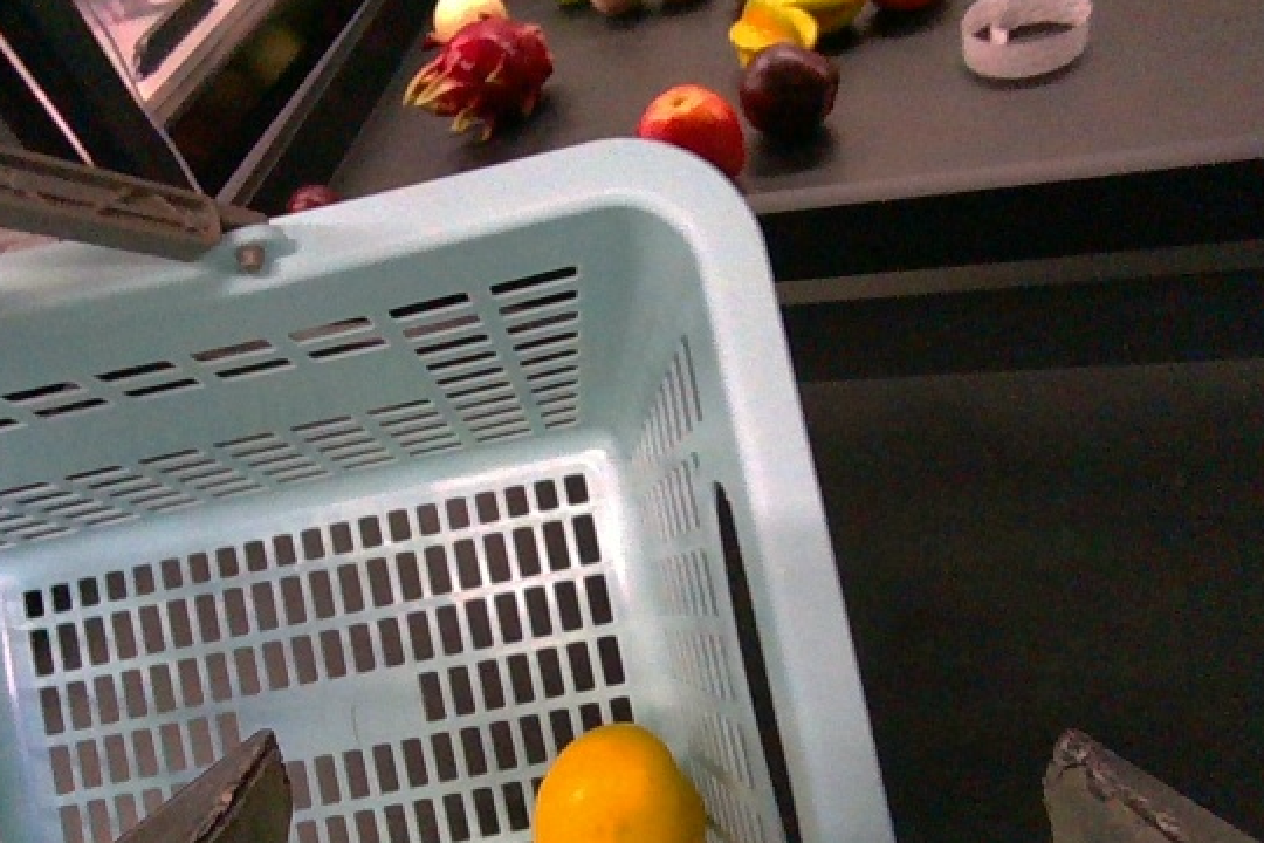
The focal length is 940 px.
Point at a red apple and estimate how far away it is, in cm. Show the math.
Position in the image: (691, 118)
Edges: (650, 103), (742, 143)
Apparent size = sqrt((742 - 650)^2 + (143 - 103)^2) = 100 px
Physical size ≈ 8.3 cm
Depth = focal length * physical size / apparent size = 940 * 8.3 / 100 = 78.0 cm
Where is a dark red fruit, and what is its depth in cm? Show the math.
Position in the image: (790, 83)
Edges: (744, 81), (832, 104)
Apparent size = sqrt((832 - 744)^2 + (104 - 81)^2) = 91 px
Physical size ≈ 7.8 cm
Depth = focal length * physical size / apparent size = 940 * 7.8 / 91 = 80.6 cm
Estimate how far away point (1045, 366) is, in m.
0.572
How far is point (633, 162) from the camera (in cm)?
20.3
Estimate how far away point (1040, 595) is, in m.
0.490
